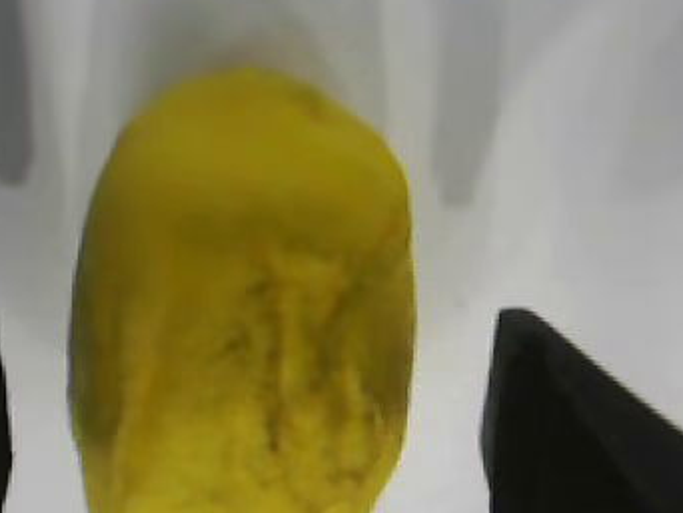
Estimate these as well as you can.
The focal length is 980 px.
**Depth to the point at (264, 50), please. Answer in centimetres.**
Approximately 14.0 cm.

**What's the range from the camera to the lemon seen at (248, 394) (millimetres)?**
115 mm, roughly.

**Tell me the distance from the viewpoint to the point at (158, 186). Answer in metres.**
That's 0.115 m.

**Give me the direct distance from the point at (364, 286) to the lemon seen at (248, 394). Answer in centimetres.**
My estimate is 1.8 cm.

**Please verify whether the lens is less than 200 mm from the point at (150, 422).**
Yep.

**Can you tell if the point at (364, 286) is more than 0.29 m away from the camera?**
Nope.

